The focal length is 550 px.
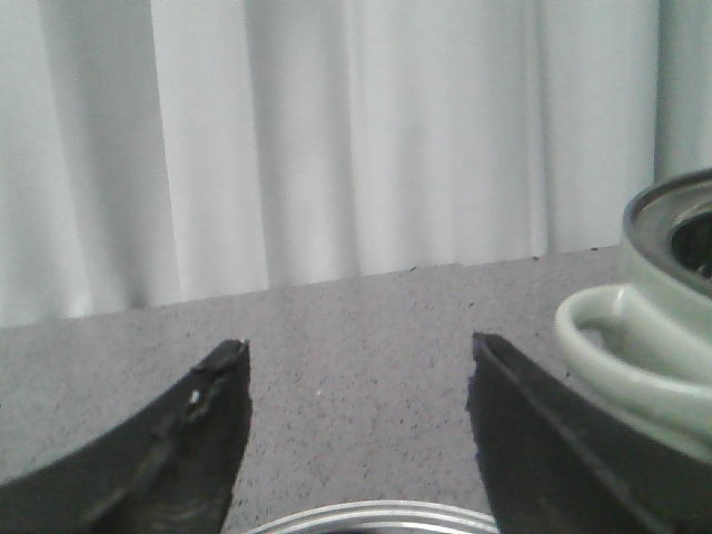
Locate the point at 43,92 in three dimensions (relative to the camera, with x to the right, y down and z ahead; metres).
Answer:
(-0.279, -0.136, 0.495)

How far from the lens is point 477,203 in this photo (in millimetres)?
555

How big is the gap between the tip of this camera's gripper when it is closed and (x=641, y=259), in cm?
12.7

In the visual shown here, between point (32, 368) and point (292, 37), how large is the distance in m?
0.371

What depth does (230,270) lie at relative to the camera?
1.864 feet

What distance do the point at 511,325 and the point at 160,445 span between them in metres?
0.404

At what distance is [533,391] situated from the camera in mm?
88

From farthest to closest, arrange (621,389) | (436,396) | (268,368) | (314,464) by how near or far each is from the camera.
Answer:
1. (268,368)
2. (436,396)
3. (314,464)
4. (621,389)

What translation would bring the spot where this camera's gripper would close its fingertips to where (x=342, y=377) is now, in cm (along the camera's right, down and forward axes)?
(-1.0, 6.3, 28.1)

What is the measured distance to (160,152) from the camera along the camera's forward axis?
0.536 m

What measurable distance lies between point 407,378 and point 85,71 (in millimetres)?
392

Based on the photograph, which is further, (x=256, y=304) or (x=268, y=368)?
(x=256, y=304)

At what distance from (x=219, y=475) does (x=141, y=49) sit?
50.3 centimetres

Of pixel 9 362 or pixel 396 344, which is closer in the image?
pixel 396 344

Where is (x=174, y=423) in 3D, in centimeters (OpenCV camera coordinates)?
(-2.6, 2.6, 8.0)

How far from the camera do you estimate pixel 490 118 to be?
0.528 meters

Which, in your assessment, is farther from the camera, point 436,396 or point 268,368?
point 268,368

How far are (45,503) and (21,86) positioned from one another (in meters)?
0.537

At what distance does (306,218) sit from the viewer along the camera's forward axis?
1.857 feet

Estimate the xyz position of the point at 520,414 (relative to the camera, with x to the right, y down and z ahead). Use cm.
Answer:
(2.6, 2.7, 8.8)

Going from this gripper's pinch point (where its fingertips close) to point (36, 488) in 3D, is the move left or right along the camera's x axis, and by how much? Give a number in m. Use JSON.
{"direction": "left", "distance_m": 0.035}

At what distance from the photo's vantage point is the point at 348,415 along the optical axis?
0.353m

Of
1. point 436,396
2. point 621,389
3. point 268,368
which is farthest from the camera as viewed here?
point 268,368

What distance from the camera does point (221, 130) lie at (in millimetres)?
524

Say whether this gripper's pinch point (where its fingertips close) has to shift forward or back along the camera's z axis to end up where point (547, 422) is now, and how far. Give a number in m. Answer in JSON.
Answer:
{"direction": "back", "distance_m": 0.038}

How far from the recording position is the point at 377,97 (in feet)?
1.736

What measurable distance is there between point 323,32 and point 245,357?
0.468 m
